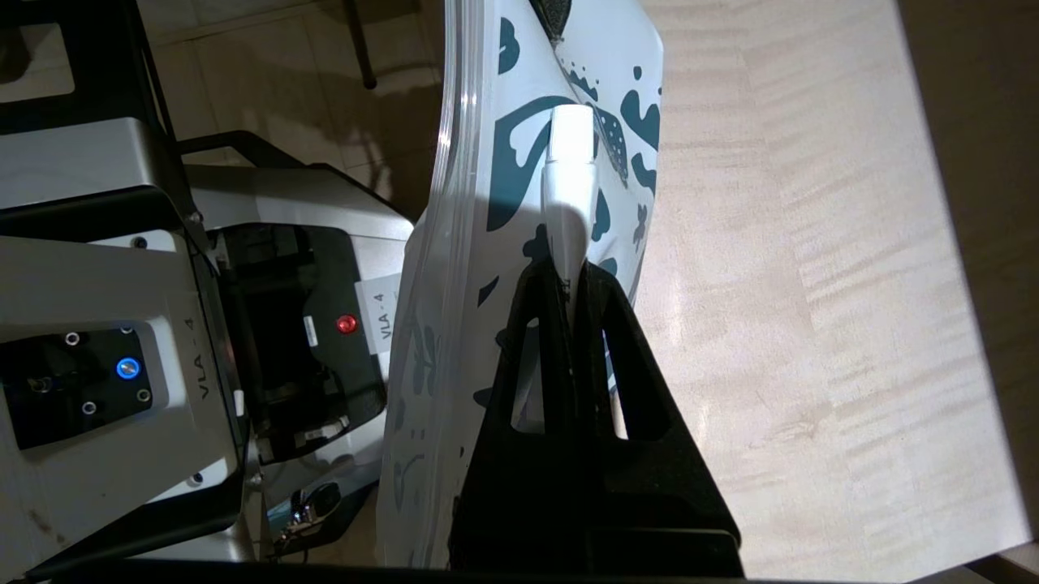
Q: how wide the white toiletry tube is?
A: 1.1 centimetres
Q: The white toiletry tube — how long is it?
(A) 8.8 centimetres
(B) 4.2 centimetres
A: B
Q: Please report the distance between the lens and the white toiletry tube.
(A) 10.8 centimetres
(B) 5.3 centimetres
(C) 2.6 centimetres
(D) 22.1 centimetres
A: A
